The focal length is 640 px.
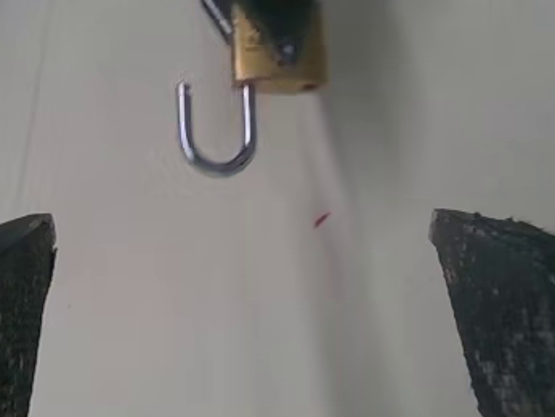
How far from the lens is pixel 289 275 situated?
219mm

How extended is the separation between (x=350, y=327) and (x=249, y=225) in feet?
0.199

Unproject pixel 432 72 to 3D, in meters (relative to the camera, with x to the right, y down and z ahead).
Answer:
(0.049, -0.043, 0.207)

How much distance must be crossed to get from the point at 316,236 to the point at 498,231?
5.04 inches

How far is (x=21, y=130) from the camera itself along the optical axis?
16.06 inches

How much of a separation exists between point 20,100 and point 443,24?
323 millimetres

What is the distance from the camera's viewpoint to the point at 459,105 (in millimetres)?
197

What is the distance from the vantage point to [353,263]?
20.3 cm

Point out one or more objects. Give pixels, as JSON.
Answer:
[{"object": "thin silver shackle", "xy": [218, 167]}]

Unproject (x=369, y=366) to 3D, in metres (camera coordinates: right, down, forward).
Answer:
(0.026, 0.045, 0.188)

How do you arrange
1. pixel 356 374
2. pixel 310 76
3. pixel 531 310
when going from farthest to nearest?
pixel 356 374 → pixel 310 76 → pixel 531 310

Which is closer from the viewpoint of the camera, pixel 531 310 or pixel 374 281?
pixel 531 310

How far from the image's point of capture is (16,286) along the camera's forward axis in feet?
0.261

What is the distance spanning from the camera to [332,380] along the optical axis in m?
0.194

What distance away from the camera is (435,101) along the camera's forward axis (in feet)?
0.664

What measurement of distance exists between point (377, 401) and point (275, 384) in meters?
0.038

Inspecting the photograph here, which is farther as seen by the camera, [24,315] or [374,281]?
[374,281]

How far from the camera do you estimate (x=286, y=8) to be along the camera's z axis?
0.140 m
